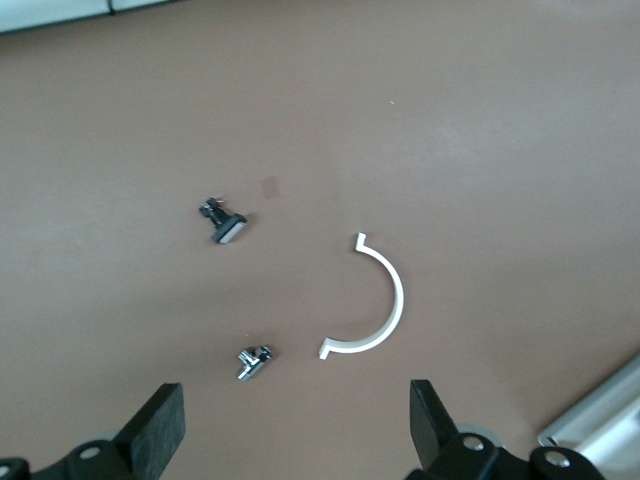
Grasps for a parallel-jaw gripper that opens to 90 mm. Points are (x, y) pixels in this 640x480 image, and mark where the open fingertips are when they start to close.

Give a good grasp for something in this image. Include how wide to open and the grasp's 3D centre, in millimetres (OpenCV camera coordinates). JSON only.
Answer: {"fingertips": [[233, 354], [269, 369]], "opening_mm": 59, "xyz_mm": [-108, 178, 585]}

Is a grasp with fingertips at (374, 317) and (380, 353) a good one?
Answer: Yes

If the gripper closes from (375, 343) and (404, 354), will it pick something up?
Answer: No

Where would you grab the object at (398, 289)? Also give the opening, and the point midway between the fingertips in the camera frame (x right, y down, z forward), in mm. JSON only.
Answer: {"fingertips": [[384, 310], [404, 317]], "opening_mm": 32, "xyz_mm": [107, 104, 580]}

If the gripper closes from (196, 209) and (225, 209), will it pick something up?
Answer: No

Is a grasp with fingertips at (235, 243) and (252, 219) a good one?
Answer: No

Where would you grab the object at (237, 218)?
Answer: [[207, 237], [241, 206]]

